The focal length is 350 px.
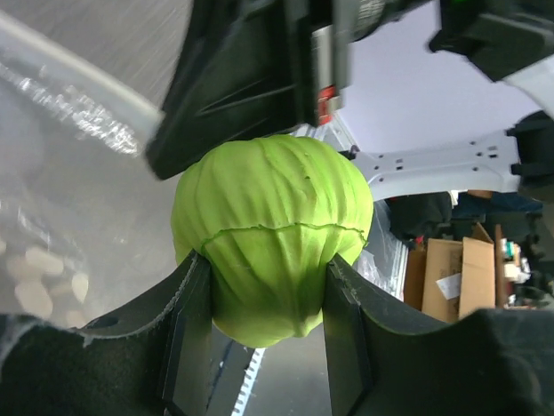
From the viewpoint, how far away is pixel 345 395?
0.094 m

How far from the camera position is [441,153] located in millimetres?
429

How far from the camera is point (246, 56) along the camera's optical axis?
0.524 ft

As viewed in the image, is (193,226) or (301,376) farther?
(301,376)

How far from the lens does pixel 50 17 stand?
353 mm

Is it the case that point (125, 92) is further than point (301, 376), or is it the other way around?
point (301, 376)

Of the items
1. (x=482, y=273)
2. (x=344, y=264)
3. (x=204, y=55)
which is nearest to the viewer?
(x=344, y=264)

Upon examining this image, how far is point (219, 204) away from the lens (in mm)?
122

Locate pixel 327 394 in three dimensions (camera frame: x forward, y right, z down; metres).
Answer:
(0.626, 0.092, 0.338)

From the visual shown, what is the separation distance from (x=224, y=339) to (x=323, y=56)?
402mm

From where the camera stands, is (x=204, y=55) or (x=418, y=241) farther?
(x=418, y=241)

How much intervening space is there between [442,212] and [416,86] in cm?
36.9

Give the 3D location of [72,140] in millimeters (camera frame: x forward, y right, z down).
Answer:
(352, -208, -68)

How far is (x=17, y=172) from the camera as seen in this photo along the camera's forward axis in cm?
31.1

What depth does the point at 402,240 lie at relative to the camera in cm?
96.9

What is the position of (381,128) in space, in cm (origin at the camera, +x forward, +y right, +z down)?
(80.2, 23.9, -18.3)

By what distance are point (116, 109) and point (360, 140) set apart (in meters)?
0.599

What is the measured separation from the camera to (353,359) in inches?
3.28

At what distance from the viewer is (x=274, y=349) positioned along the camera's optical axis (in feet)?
1.752

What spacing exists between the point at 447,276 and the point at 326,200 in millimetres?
1210

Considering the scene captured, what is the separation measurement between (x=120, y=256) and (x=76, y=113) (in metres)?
0.156

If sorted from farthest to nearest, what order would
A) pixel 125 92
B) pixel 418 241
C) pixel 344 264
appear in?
1. pixel 418 241
2. pixel 125 92
3. pixel 344 264

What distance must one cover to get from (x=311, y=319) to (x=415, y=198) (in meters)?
0.860
